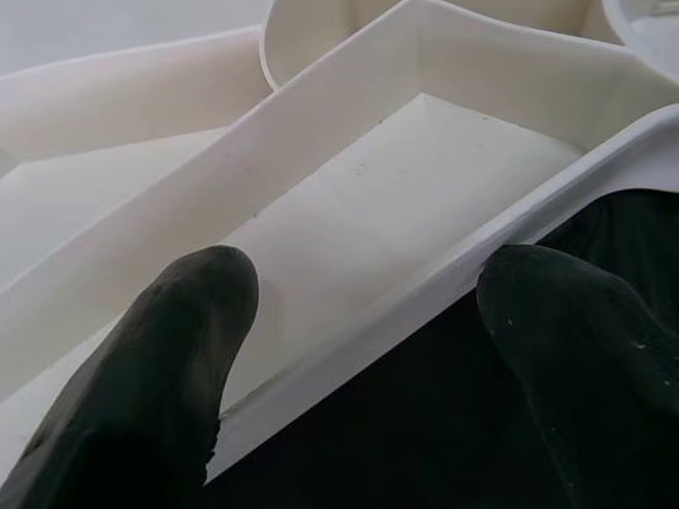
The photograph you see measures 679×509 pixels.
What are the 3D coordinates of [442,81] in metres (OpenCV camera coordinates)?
(0.027, -0.046, 0.134)

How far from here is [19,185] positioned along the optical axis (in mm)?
167

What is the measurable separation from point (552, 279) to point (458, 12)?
75 mm

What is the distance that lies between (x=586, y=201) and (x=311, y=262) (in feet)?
0.203

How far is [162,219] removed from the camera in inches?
4.67

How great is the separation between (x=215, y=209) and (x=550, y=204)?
76 millimetres

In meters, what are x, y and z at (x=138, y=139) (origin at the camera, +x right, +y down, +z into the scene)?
(-0.064, -0.037, 0.157)

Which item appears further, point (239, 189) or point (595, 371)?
point (239, 189)

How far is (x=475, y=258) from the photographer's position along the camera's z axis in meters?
0.097

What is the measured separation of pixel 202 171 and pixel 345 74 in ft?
0.142

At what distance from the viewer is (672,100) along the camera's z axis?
0.314 feet

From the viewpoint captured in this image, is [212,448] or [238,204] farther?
[238,204]

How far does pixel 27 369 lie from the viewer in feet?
0.392

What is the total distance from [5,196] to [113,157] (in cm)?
4.2

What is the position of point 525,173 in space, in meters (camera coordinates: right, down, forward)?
(0.044, -0.019, 0.119)

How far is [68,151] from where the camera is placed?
0.546 feet

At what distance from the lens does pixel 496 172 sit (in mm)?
123

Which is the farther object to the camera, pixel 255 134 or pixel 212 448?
pixel 255 134

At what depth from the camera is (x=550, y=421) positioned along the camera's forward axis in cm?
7.6

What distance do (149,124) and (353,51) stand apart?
0.227 feet

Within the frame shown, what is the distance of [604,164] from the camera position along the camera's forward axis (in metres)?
0.093
